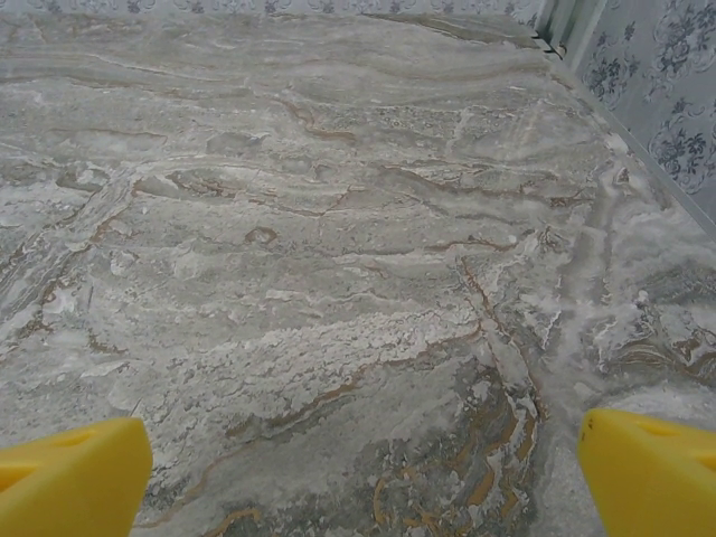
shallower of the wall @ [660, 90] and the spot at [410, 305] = The spot at [410, 305]
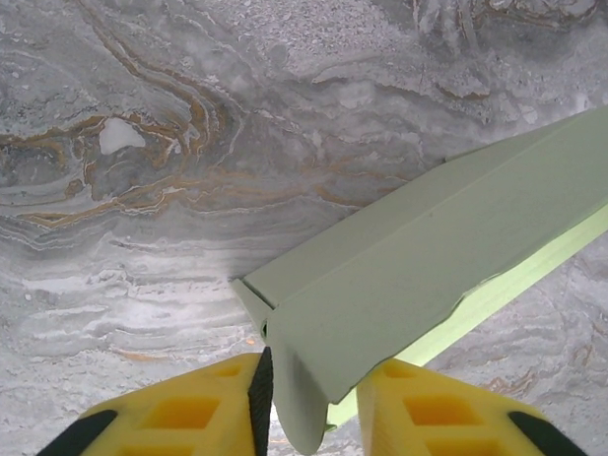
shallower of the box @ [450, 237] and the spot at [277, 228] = The box @ [450, 237]
